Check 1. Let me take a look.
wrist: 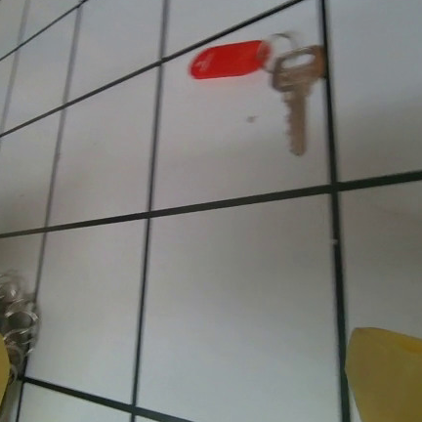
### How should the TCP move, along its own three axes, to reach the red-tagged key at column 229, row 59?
Travel 0.030 m right, 0.052 m up and 0.153 m forward.

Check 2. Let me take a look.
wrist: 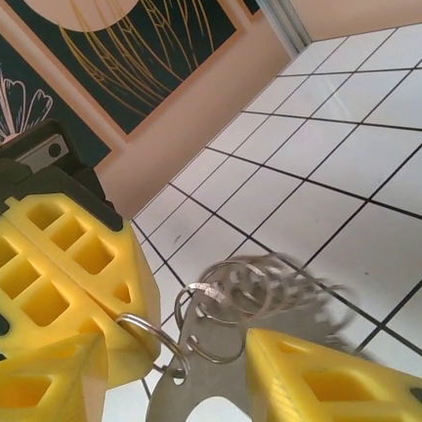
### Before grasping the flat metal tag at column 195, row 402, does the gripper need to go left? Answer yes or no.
No

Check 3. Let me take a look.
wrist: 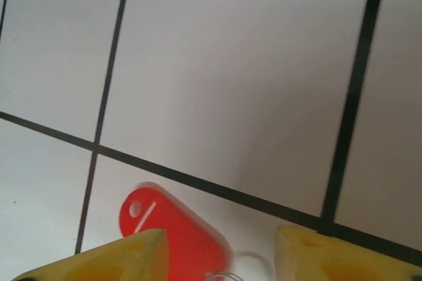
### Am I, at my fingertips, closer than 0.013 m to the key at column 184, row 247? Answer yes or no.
No

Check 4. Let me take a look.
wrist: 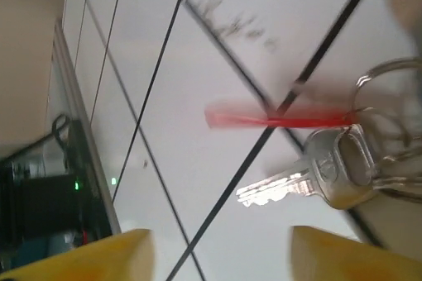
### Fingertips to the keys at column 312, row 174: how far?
It measures 0.039 m.

